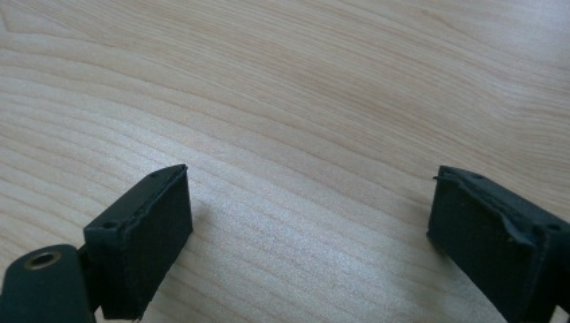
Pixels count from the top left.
[request] The spot at pixel x=539, y=43 nearer to the lens than the spot at pixel x=367, y=276?
[reply] no
[request] Can you tell me which is farther away, the spot at pixel x=296, y=88 or the spot at pixel x=511, y=279? Use a full sentence.
[reply] Depth comparison of the spot at pixel x=296, y=88 and the spot at pixel x=511, y=279: the farther is the spot at pixel x=296, y=88.
[request] What's the range from the camera to the spot at pixel x=430, y=168? Use a full sentence.
[reply] The spot at pixel x=430, y=168 sits 4.3 in from the camera.
[request] What depth does the camera see the spot at pixel x=301, y=306 at? Use a full sentence.
[reply] The camera sees the spot at pixel x=301, y=306 at a depth of 3.5 in.
